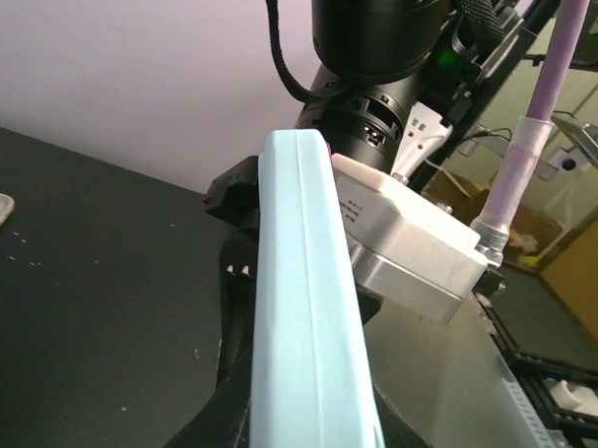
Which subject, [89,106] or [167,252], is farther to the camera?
[89,106]

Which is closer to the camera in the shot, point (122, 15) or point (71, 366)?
point (71, 366)

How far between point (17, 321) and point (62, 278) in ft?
0.231

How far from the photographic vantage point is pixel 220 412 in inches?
2.48

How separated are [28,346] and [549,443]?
71.7 cm

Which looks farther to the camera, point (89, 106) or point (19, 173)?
point (89, 106)

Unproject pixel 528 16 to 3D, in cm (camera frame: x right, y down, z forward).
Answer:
(37.6, -34.0, 63.0)

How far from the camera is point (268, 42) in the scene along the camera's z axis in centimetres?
63.4

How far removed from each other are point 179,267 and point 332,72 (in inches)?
16.60

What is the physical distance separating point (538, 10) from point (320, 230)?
747 millimetres

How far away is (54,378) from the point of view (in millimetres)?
354

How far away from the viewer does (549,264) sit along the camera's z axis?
354.9 cm

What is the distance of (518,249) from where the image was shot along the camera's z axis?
346.9 cm

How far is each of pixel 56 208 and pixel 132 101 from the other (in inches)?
9.57

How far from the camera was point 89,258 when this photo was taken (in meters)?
0.476

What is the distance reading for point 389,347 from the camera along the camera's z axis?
1.982 ft

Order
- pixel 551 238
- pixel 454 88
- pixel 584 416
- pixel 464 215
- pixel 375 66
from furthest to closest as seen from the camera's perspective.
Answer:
pixel 551 238 → pixel 464 215 → pixel 584 416 → pixel 454 88 → pixel 375 66

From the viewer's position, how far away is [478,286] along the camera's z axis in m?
0.123

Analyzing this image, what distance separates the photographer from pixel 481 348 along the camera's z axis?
72.1 cm

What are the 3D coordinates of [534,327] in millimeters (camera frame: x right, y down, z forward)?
(1662, 731, 2712)

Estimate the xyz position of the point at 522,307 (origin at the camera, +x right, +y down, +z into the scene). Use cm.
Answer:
(168.1, 63.0, 289.1)

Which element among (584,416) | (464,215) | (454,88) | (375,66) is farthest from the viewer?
(464,215)

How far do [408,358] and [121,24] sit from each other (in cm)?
68.6
